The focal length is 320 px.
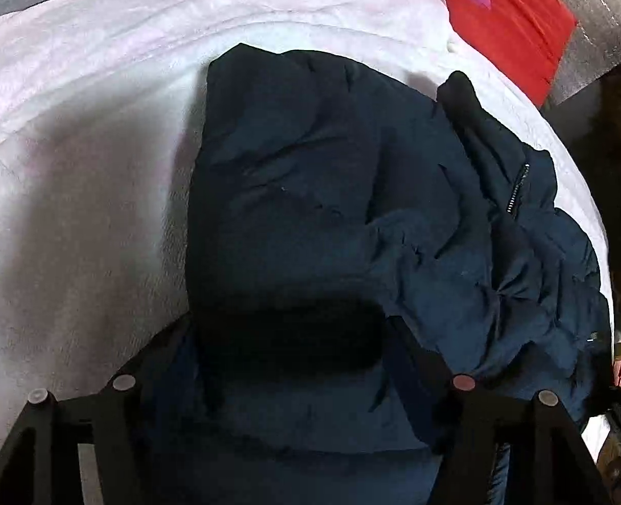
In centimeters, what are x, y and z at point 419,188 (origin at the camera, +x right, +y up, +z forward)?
(5.6, 3.2, 15.2)

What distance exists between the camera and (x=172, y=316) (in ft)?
0.425

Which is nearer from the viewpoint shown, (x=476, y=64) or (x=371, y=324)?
(x=371, y=324)

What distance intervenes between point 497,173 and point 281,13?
0.241m

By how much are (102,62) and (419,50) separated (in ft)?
1.186

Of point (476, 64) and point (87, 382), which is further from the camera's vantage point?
point (476, 64)

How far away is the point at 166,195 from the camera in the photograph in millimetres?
145

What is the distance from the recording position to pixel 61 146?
4.86 inches

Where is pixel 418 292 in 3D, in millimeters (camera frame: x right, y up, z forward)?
(46, -17, 127)

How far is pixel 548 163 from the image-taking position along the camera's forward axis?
26.8cm

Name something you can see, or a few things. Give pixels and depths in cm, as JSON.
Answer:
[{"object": "dark navy padded jacket", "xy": [342, 195], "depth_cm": 13.6}, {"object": "red pillow", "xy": [517, 22], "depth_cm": 46.2}, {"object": "pale pink-white bed cover", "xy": [36, 175], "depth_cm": 11.5}]

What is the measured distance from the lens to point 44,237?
0.368ft

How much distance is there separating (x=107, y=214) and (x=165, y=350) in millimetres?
86

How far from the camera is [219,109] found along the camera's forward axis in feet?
0.436

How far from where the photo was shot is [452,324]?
132 mm

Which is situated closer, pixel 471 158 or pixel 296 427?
pixel 296 427

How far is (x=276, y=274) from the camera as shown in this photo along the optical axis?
0.109 metres
